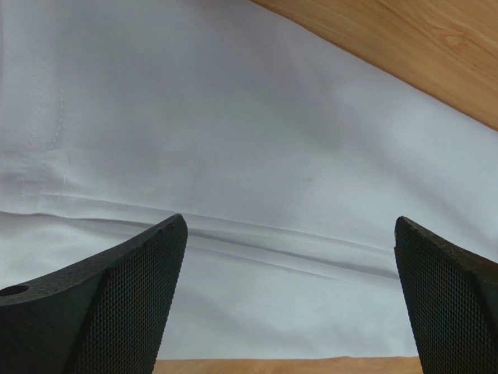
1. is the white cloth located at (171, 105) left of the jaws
yes
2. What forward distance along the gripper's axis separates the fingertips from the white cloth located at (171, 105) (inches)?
1.8
